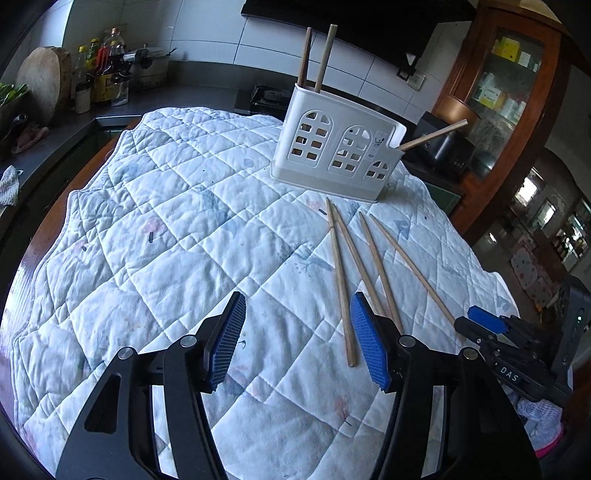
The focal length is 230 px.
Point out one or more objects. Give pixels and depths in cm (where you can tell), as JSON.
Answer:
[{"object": "white plastic utensil holder", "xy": [332, 148], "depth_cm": 29.9}, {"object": "round wooden board", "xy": [41, 81]}, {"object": "wooden cabinet", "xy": [510, 74]}, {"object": "white quilted cloth", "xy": [166, 222], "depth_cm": 21.6}]

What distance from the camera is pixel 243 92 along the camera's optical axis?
826 millimetres

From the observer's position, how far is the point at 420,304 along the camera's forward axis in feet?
0.806

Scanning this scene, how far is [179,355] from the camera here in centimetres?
6.3

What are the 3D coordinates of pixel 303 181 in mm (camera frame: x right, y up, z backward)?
(7, 86, -336)

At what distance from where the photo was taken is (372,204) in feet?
1.256

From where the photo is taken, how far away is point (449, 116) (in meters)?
0.779

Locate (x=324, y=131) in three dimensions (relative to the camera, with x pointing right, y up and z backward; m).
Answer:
(0.035, 0.144, -0.282)

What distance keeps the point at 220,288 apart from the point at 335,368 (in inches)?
4.71

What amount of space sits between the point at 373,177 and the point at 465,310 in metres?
0.259

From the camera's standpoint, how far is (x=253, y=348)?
158 millimetres

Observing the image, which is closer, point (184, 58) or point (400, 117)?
point (184, 58)

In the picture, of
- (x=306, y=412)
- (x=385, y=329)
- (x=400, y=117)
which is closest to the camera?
(x=385, y=329)

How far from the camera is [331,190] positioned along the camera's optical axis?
35.1cm

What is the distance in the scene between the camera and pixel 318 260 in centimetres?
24.5

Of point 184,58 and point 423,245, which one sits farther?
point 184,58

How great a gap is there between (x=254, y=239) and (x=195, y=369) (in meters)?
0.180

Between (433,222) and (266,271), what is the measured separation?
0.379 metres
